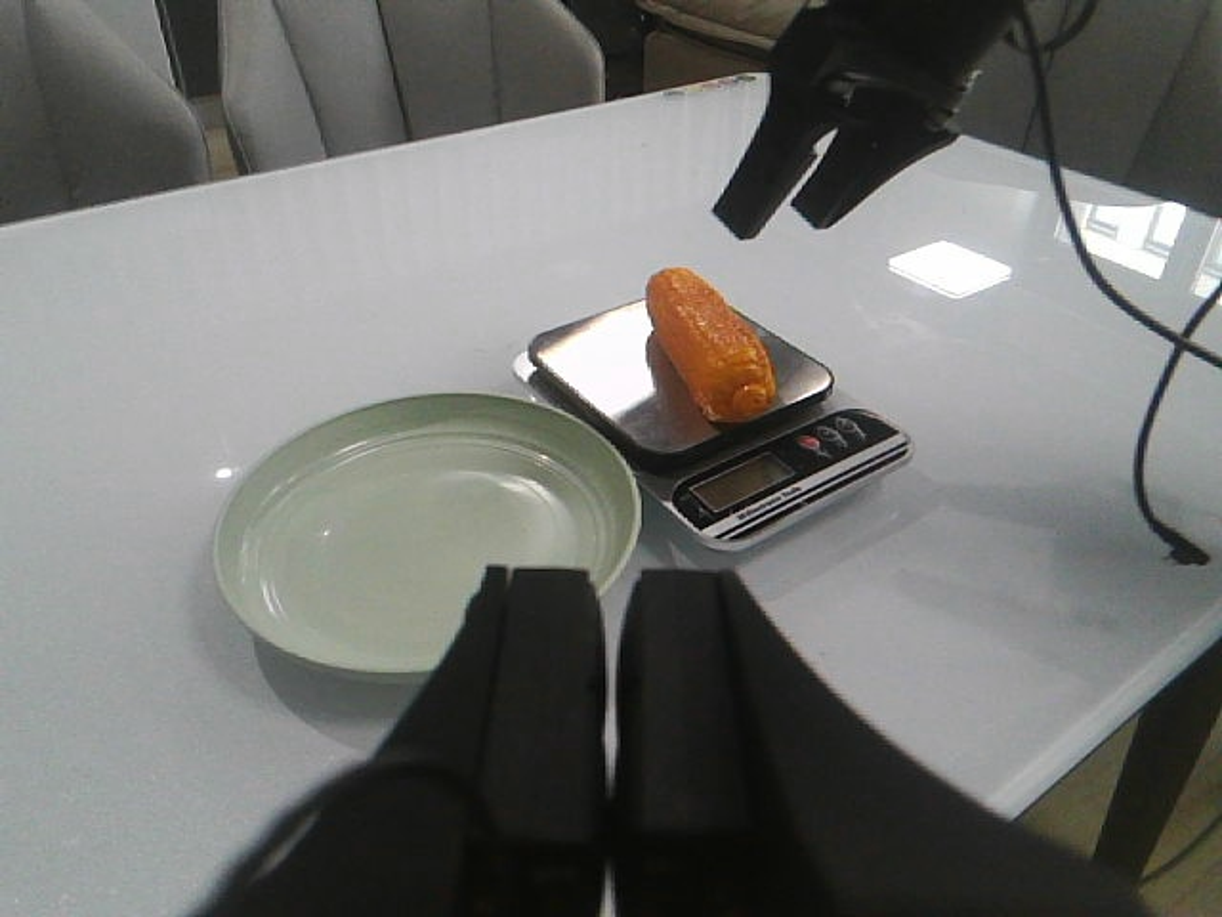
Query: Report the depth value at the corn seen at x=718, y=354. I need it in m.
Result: It's 0.471 meters away.
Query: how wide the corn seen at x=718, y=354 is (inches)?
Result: About 1.7 inches, judging by the image.
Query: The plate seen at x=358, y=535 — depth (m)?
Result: Its depth is about 0.459 meters.
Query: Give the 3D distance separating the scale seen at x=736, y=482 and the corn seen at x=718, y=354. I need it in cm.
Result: 6.5 centimeters
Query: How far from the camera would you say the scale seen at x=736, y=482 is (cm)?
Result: Its depth is about 47.1 centimeters.
